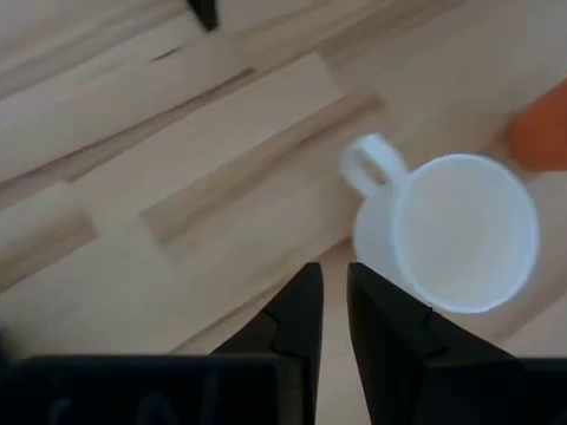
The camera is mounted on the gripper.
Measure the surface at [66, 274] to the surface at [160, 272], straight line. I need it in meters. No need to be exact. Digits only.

0.06

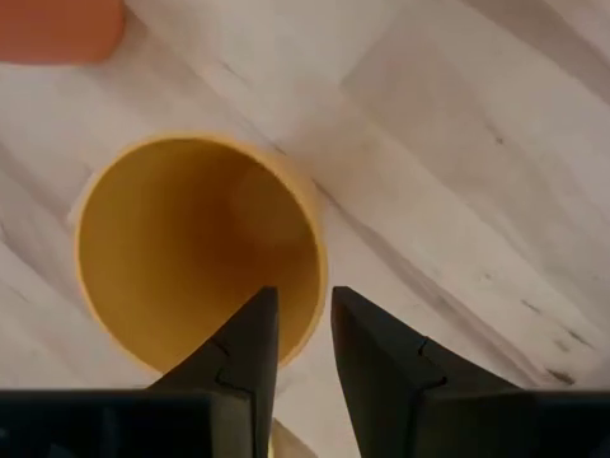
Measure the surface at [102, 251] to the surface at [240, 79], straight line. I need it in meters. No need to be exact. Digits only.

0.14

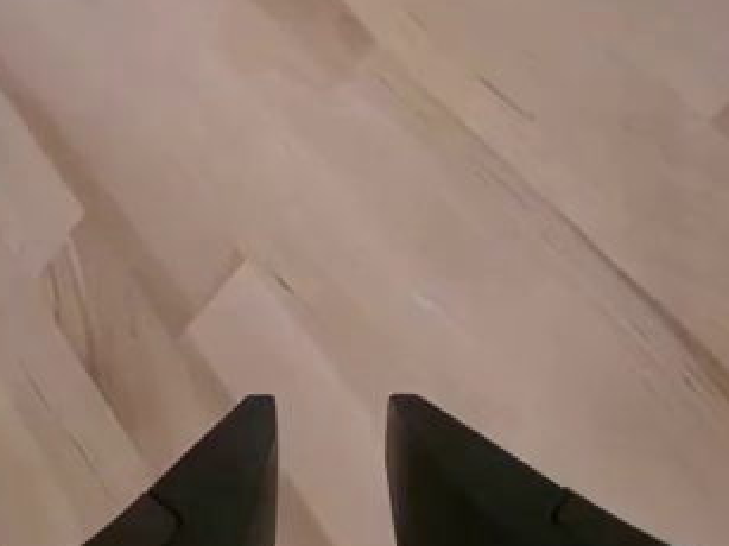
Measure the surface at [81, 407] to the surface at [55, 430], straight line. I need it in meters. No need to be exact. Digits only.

0.02

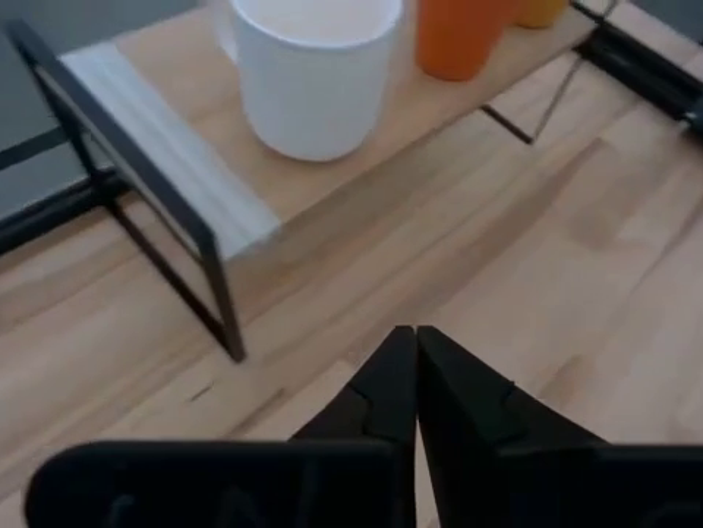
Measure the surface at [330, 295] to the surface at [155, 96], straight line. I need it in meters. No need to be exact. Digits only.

0.20

